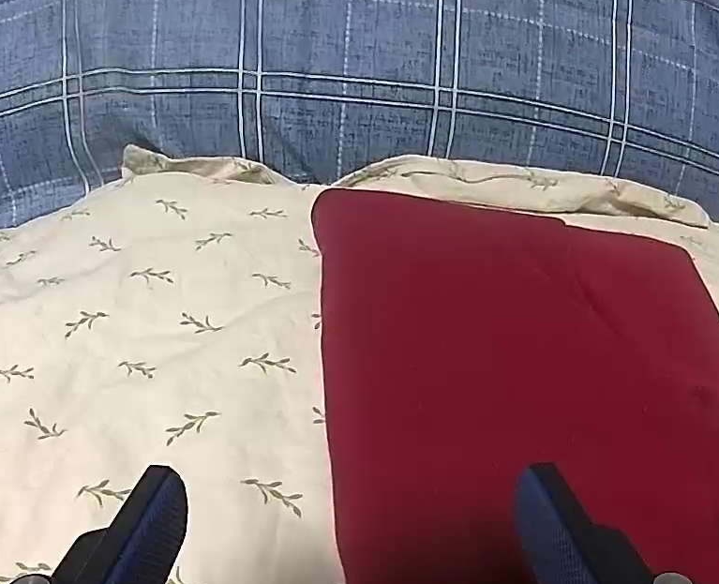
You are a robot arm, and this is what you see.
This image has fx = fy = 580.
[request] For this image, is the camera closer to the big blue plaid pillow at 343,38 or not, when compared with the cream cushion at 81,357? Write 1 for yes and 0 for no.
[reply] 0
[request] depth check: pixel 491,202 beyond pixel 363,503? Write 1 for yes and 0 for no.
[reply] 1
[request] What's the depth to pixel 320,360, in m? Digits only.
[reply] 0.272
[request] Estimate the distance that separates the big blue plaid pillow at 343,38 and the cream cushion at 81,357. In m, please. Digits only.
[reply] 0.272
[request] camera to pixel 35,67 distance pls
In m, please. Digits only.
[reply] 0.364
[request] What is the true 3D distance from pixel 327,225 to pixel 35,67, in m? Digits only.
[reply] 0.258
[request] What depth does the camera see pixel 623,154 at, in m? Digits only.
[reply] 0.415
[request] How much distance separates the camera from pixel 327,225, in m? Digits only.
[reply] 0.348
